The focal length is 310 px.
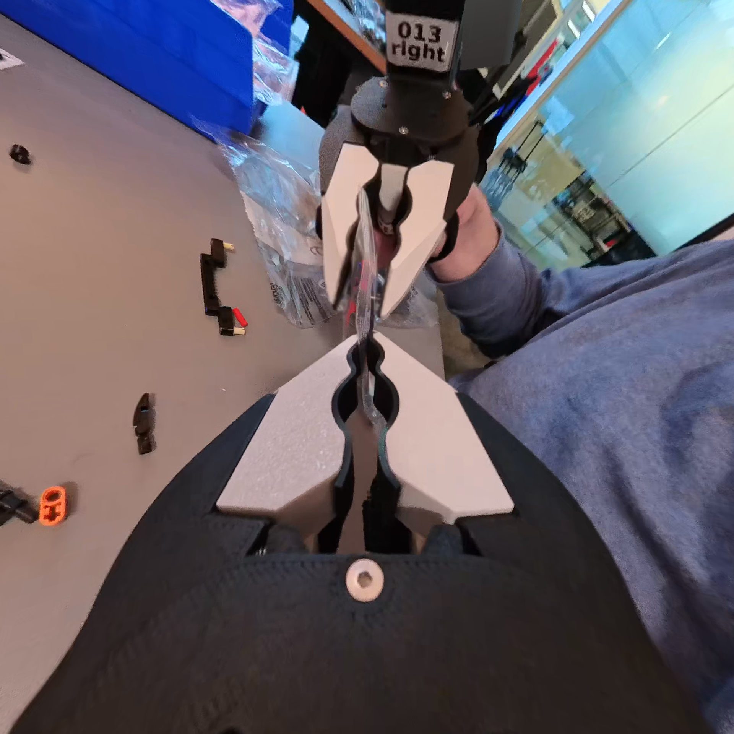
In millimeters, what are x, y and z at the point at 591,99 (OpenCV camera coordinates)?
(1860, -2222, 2555)

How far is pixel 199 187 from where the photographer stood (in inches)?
10.83

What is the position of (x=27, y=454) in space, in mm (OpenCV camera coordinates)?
(-152, 39, 138)

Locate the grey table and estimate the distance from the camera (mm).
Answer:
(99, 238), 203 mm

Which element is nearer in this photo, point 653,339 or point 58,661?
point 58,661

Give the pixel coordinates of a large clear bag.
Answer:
[278, 222]

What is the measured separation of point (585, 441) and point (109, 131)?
0.431m

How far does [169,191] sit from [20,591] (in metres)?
0.271

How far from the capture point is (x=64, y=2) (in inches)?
9.32

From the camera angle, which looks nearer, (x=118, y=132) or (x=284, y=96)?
(x=118, y=132)

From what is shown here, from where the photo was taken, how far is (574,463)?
201 mm

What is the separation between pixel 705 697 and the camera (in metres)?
0.140

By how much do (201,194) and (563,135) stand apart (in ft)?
12.406

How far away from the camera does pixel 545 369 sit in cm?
27.1

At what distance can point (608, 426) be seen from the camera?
207 mm

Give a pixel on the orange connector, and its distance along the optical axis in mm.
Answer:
[53, 505], 129 mm

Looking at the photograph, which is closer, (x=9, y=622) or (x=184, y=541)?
(x=184, y=541)

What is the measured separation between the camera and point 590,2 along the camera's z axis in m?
3.227

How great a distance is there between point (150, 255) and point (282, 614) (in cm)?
25.0

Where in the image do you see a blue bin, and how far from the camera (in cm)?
(159, 51), 25.7 cm

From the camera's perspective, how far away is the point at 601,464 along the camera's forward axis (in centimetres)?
19.4
